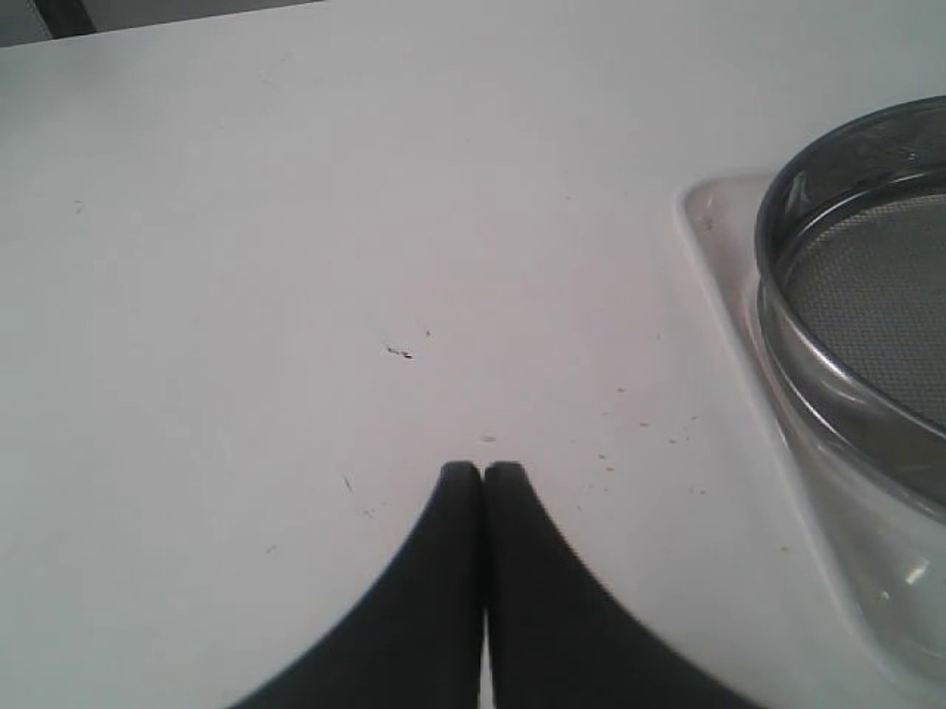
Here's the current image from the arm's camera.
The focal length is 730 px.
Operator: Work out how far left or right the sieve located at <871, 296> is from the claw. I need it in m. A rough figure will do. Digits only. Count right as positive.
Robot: 0.16
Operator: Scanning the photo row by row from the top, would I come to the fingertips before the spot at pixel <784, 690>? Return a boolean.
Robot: True
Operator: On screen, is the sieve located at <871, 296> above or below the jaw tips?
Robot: Above
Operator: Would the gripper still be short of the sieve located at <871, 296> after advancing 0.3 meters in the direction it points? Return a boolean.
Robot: False
